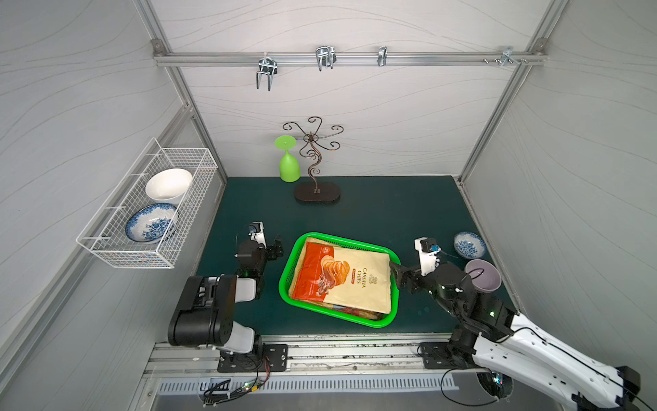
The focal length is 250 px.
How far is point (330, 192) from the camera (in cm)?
117.7
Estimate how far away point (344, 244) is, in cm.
91.4
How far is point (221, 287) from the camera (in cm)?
48.4
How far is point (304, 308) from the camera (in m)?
0.759
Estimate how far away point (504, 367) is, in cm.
58.7
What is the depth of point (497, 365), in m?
0.597
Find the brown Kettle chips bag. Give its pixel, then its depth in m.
(362, 313), 0.788 m
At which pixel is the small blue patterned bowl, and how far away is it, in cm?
(470, 245), 99.3 cm
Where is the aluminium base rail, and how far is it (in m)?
(356, 362), 0.743 m
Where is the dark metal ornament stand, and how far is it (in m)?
(306, 192), 1.171 m
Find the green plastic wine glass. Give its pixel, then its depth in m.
(291, 174), 0.988 m
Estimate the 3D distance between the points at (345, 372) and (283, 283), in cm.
31.8
